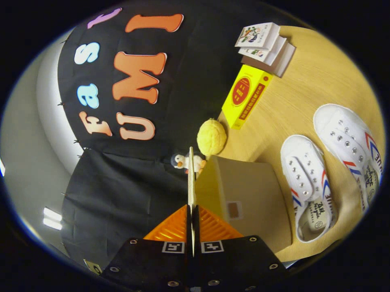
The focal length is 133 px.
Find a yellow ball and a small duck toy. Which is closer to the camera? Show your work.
Yellow ball: pixel (211, 137), depth ~ 57.2 cm
Small duck toy: pixel (183, 161), depth ~ 81.1 cm
Compare the depths: 57.2 < 81.1
Answer: yellow ball
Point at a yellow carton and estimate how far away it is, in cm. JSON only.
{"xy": [246, 95], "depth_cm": 40.9}
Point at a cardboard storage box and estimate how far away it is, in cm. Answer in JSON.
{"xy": [248, 194], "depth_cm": 20.9}
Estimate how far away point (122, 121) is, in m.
0.91
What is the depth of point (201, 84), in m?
0.67
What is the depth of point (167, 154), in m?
1.26
